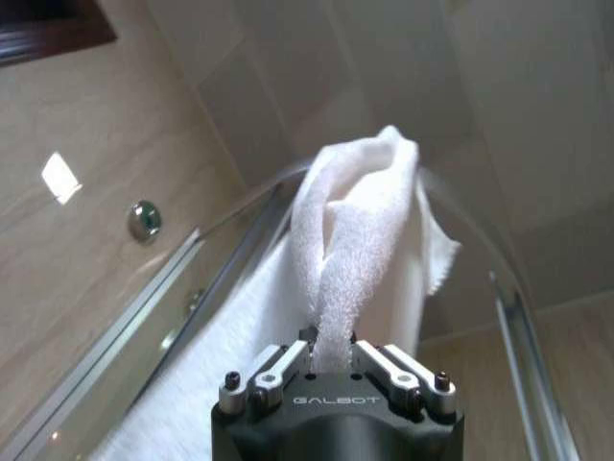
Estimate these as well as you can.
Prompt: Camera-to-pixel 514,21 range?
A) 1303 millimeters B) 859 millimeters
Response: B

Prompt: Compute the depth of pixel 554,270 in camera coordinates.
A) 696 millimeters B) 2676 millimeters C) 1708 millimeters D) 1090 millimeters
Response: D

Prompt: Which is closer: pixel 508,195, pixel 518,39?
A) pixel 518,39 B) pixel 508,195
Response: A

